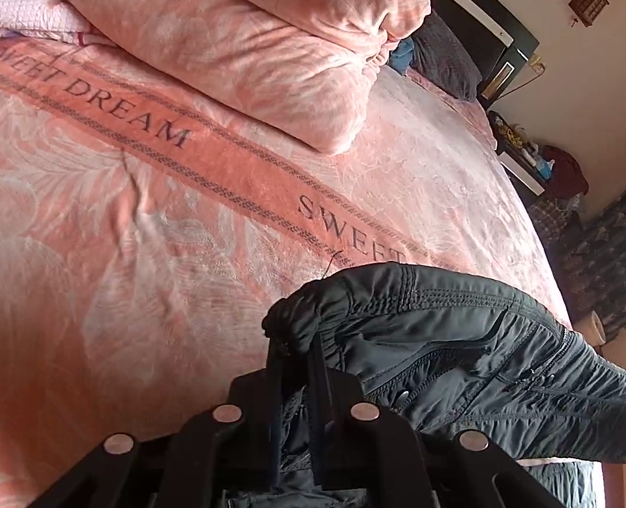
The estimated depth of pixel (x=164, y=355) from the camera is 27.9 cm.
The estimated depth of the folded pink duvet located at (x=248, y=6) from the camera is 44.3 cm.
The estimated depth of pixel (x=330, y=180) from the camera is 55.0 cm.
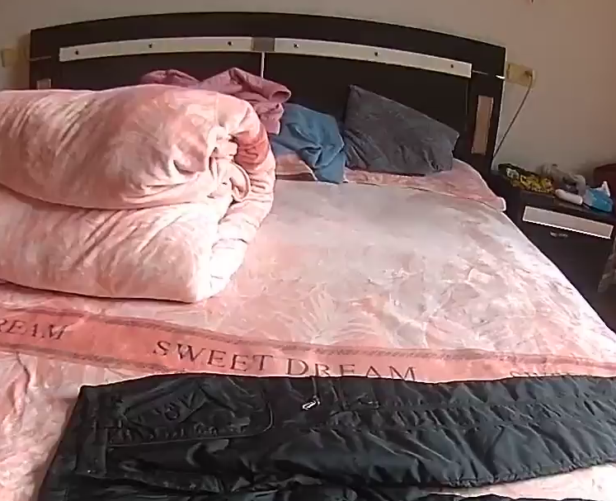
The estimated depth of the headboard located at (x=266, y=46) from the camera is 191.7 cm.
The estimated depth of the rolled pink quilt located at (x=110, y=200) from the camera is 86.4 cm.
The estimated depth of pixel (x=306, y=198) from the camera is 149.3 cm.
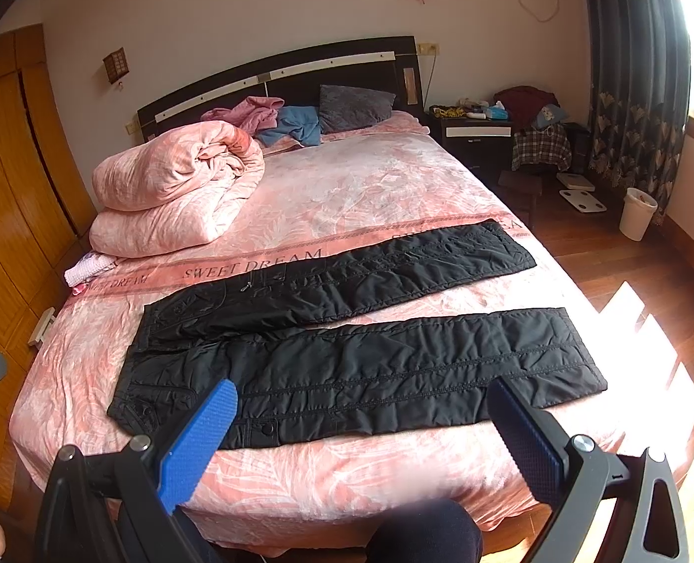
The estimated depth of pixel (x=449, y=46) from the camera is 150.6 cm.
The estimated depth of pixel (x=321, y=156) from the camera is 133.9 cm.
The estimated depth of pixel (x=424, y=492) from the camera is 32.0 cm.
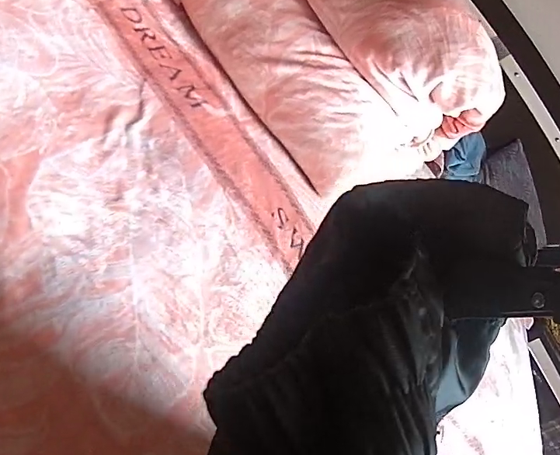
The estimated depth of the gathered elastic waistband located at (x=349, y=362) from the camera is 9.9 cm.
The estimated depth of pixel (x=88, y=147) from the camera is 43.8 cm.
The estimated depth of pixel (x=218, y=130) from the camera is 63.4 cm.
